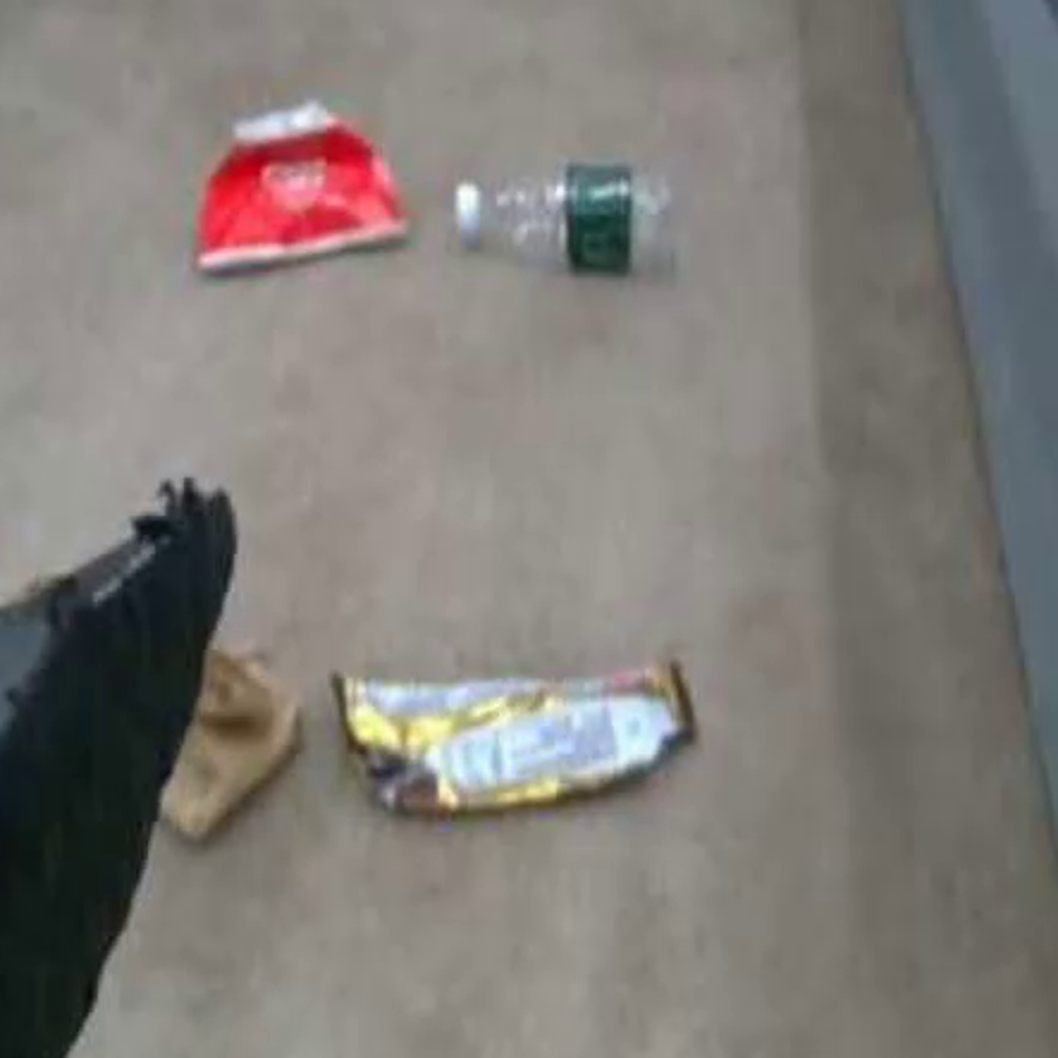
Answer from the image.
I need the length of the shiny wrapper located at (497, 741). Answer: 194 mm
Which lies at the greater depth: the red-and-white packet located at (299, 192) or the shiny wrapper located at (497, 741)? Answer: the red-and-white packet
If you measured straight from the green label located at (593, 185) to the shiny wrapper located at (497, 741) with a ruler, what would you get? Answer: 425 mm
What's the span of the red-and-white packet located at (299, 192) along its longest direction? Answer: 150 mm
